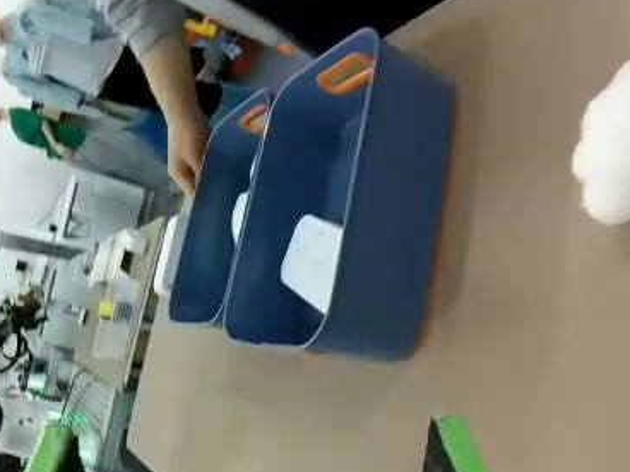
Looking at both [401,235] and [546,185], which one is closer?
[546,185]

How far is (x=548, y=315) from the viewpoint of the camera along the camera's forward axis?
1.267 ft

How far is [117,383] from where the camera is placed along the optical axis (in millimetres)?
2143

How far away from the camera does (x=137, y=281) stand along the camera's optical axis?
7.295 feet

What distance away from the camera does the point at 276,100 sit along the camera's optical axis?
0.651m

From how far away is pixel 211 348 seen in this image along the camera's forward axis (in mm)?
852

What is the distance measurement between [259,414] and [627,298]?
45.2 cm

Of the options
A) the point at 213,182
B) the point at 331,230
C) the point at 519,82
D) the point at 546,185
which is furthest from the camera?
the point at 213,182

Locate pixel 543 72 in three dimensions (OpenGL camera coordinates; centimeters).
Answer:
(17.9, 12.6, -45.1)

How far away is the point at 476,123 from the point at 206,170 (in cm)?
42.2

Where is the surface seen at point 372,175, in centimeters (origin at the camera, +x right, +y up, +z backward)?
(4.4, 4.6, -46.7)

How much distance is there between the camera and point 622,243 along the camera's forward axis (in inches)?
13.84

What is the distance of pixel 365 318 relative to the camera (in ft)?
1.497

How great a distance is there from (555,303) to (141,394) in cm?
87.4

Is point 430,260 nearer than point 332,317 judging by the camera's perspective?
No

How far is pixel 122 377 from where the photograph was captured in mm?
2068

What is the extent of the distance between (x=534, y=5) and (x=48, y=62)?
100.35 inches

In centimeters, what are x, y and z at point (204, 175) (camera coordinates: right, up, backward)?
(-14.6, 8.2, -81.9)

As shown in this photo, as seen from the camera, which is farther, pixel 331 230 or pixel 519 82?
pixel 331 230

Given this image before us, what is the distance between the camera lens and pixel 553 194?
0.413 metres

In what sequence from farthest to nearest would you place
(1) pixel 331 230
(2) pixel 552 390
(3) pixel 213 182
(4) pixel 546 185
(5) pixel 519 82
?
(3) pixel 213 182, (1) pixel 331 230, (5) pixel 519 82, (4) pixel 546 185, (2) pixel 552 390

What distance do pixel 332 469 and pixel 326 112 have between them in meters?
0.369

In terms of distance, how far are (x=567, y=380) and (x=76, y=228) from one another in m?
4.721
